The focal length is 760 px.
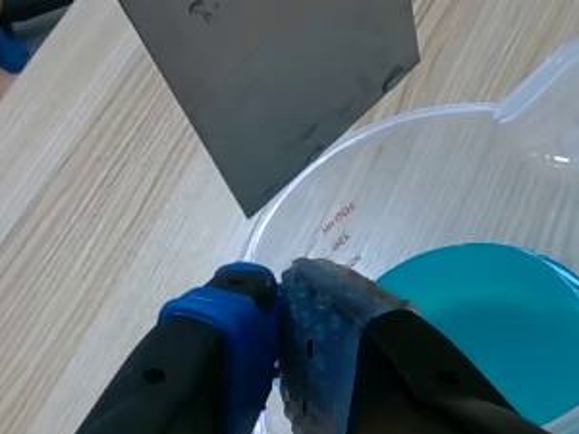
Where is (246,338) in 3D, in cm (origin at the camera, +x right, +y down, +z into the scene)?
(-0.6, 1.8, 10.9)

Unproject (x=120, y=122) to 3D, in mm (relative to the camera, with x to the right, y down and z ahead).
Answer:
(-84, -47, 375)

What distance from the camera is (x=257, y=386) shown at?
117mm

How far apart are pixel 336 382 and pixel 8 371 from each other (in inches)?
9.44

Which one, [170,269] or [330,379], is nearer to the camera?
[330,379]

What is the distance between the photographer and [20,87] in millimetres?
424

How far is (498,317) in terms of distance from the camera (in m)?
0.228

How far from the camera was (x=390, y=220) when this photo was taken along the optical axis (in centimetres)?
22.2

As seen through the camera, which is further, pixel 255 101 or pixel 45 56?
pixel 45 56

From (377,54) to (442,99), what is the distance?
0.607 ft

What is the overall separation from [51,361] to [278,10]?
0.230 meters

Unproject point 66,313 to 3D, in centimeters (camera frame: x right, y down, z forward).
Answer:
(-9.5, 4.1, 31.5)

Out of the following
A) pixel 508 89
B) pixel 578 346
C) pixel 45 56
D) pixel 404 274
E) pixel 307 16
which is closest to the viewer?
pixel 307 16

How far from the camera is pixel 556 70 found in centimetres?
19.6

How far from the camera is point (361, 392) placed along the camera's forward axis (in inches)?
4.01

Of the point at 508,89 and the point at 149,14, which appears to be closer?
the point at 149,14

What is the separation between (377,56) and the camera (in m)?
0.136

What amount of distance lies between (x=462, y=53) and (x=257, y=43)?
0.227 m

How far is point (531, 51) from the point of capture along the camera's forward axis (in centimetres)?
31.4

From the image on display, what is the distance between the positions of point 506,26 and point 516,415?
0.269 meters

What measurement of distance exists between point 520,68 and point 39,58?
0.872 feet

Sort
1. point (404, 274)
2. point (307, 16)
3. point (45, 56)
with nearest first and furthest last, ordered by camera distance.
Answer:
1. point (307, 16)
2. point (404, 274)
3. point (45, 56)

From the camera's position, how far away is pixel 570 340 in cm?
21.5
